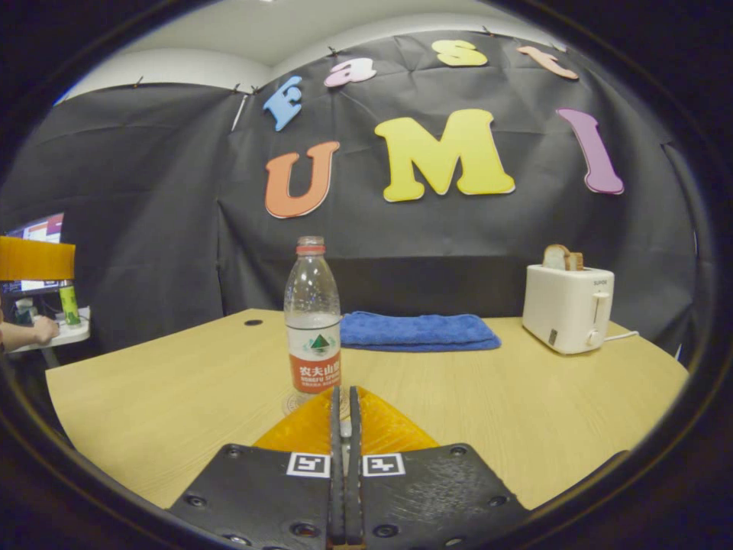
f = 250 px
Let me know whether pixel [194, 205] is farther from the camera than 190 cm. no
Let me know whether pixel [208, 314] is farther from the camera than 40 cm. yes
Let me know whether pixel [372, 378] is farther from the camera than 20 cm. yes
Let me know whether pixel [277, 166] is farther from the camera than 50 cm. yes
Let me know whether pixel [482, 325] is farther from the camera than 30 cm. yes
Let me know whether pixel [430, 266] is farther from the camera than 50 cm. yes
